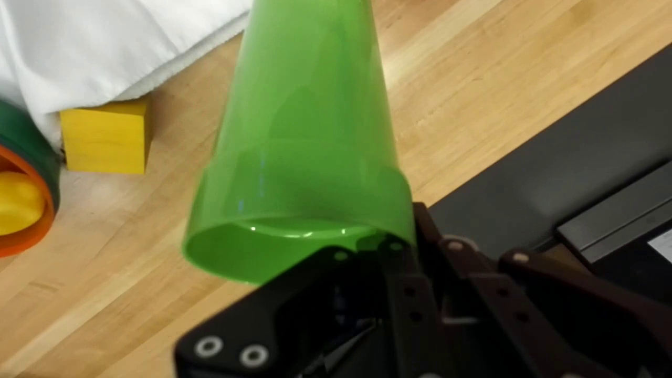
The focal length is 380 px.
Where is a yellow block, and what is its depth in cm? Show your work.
Pixel: (105, 138)
Edge pixels: (103, 105), (110, 172)
Size in pixels = √((110 - 103)² + (172 - 105)²) = 67 px
Real size ≈ 5.1 cm
Depth = focal length · real size / size in pixels = 380 · 5.1 / 67 = 28.9 cm
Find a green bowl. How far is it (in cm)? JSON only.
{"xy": [25, 128], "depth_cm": 27.1}
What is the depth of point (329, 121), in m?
0.13
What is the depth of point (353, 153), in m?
0.12
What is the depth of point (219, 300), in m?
0.49
